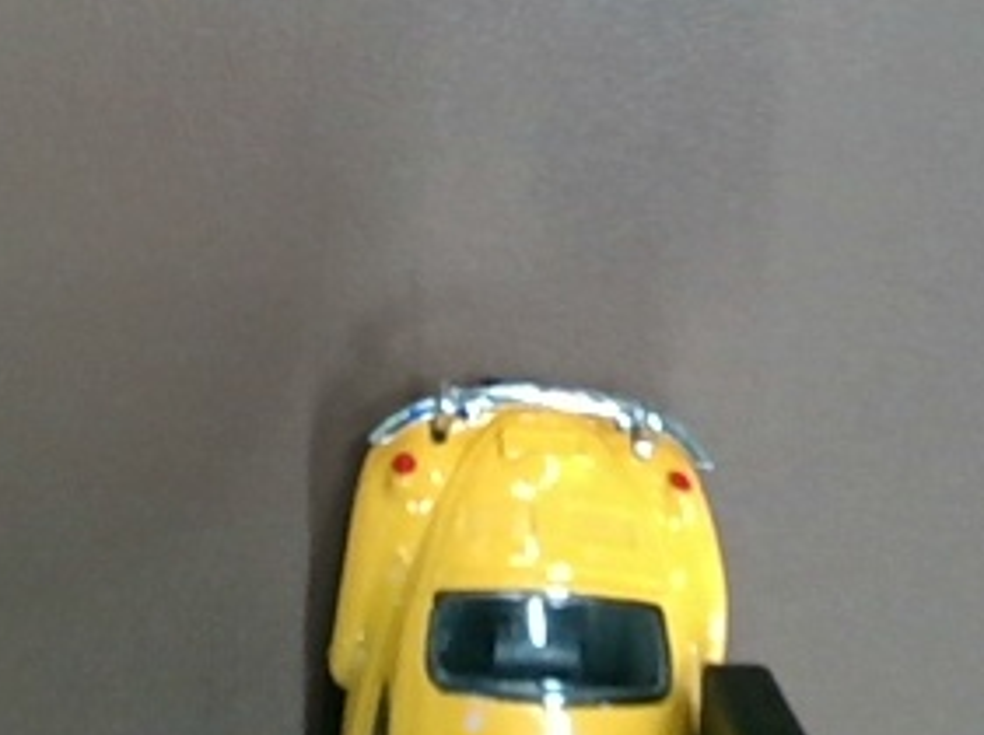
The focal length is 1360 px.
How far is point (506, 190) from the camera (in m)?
0.166
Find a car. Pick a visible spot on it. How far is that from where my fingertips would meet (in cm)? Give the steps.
Where the fingertips would meet: at (311, 691), depth ~ 16.4 cm
Car: at (527, 628), depth ~ 14.0 cm
Ahead = object depth - fingertip depth = 14.0 - 16.4 = -2.4 cm
Right of the fingertips ~ 2.4 cm
Down from the fingertips ~ -1.5 cm
Distance = sqrt(ahead**2 + right**2 + down**2) = sqrt((-2.4)**2 + 2.4**2 + (-1.5)**2) = 3.7 cm
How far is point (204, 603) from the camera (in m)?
0.170
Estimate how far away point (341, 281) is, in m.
0.167
